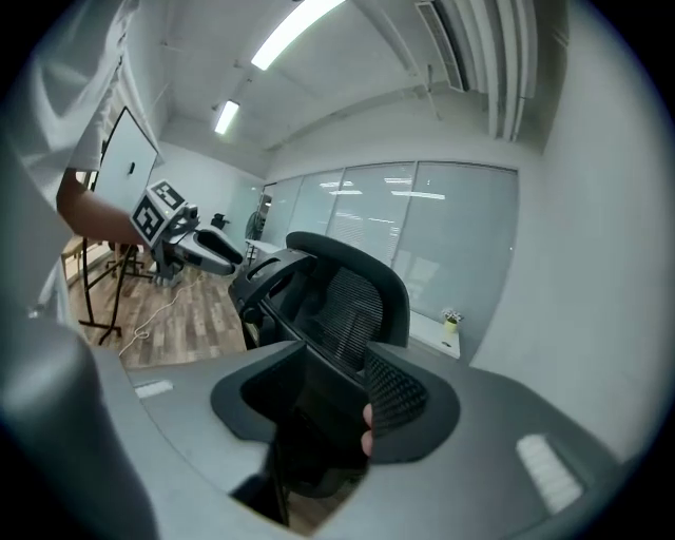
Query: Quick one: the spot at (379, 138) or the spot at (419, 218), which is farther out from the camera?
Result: spot at (379, 138)
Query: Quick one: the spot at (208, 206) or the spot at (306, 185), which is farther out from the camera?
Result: spot at (208, 206)
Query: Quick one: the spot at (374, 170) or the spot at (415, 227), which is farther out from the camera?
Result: spot at (374, 170)
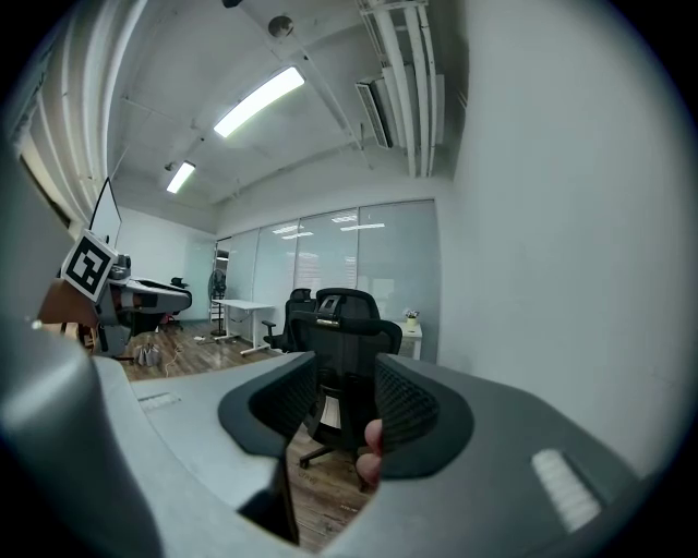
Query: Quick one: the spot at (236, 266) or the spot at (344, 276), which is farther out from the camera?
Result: spot at (236, 266)
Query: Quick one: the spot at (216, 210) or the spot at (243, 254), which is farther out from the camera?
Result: spot at (216, 210)
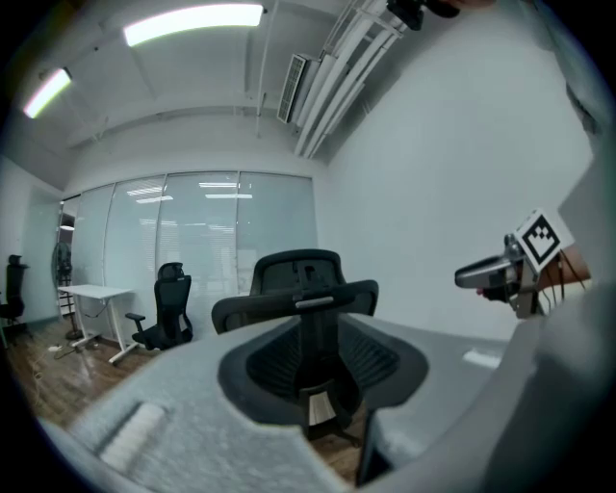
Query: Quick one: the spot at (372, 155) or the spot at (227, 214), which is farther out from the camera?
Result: spot at (227, 214)
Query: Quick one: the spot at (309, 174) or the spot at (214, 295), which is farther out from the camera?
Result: spot at (309, 174)
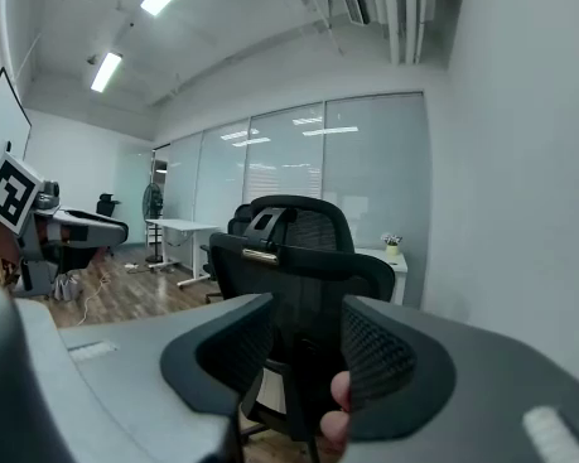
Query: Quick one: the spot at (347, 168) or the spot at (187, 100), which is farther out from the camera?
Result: spot at (187, 100)
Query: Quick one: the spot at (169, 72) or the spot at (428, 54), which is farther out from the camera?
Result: spot at (169, 72)
